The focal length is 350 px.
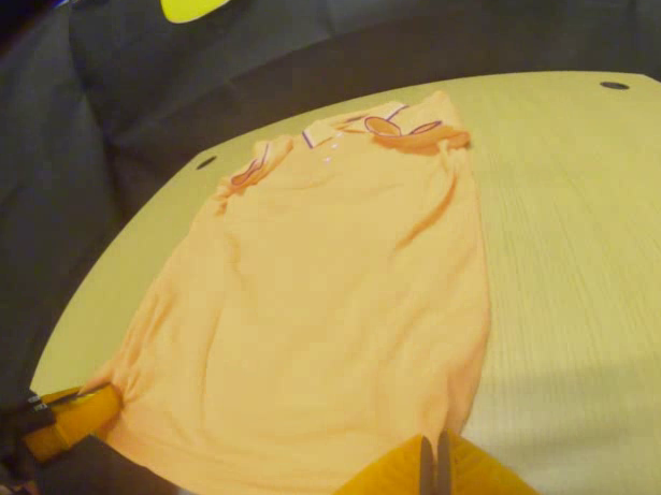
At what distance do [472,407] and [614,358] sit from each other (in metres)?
0.079

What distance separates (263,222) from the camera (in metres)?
0.354

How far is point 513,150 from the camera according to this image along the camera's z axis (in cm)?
29.6

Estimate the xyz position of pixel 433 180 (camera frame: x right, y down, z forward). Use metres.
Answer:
(0.090, -0.070, 0.296)

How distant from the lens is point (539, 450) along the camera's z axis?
0.338 ft

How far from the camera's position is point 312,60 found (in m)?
0.663

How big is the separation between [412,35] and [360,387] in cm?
72.2

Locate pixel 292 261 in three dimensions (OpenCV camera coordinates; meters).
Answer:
(-0.031, 0.012, 0.280)

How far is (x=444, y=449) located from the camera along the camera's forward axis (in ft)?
0.335

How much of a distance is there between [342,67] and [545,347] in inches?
28.82

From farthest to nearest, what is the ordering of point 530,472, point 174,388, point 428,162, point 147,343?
point 428,162, point 147,343, point 174,388, point 530,472

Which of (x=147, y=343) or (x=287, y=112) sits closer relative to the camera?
(x=147, y=343)

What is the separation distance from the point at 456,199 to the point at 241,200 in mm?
269

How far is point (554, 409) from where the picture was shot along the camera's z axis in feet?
0.375

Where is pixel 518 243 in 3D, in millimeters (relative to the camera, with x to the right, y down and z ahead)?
(122, -6, 202)

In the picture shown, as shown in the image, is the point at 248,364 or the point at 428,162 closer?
the point at 248,364

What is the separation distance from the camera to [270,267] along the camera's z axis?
0.936ft

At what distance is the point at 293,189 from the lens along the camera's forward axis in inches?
15.37

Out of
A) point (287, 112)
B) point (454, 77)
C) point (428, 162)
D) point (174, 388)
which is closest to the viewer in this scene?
point (174, 388)

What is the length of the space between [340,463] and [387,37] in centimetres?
77.1

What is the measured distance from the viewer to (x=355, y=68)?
65.6 centimetres

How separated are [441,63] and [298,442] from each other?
29.53 inches

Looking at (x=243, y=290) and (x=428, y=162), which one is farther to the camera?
(x=428, y=162)
